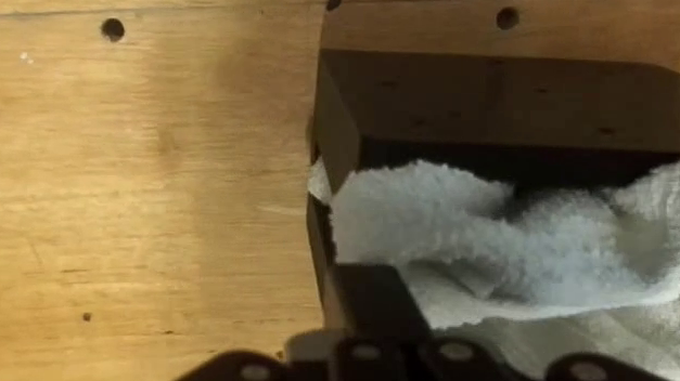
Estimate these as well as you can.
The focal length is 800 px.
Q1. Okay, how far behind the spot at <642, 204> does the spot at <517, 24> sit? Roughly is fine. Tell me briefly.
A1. By about 0.13 meters.

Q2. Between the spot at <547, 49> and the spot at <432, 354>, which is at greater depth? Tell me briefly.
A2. The spot at <547, 49> is farther.

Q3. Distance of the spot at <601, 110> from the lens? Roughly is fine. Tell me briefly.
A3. I'd say 0.25 meters.

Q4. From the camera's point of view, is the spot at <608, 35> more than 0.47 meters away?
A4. no

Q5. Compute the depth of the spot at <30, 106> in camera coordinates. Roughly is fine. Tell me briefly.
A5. About 0.33 meters.

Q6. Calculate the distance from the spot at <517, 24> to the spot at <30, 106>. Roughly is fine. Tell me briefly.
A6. Around 0.20 meters, point to point.

